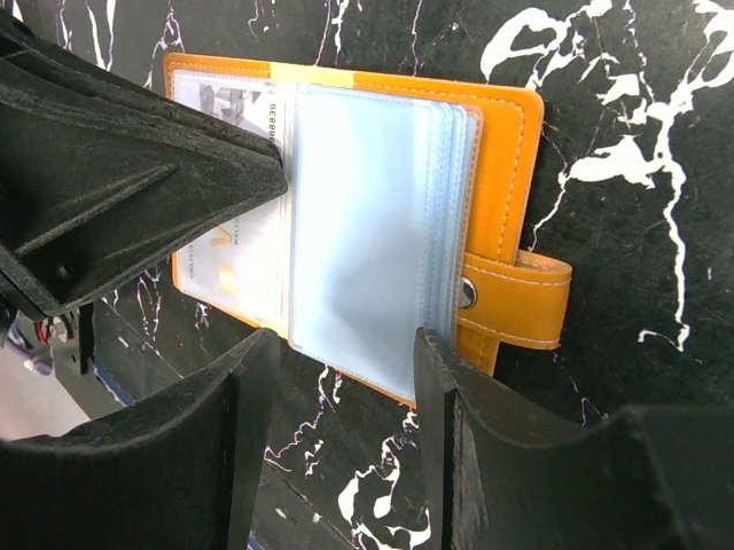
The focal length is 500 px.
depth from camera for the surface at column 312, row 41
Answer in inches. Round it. 6
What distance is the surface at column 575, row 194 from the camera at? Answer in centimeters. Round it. 12
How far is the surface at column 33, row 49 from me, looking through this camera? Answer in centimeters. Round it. 14
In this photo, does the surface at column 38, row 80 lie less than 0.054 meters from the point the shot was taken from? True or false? false
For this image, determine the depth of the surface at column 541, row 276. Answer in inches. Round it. 5
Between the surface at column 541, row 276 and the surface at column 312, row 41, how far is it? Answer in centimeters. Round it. 10
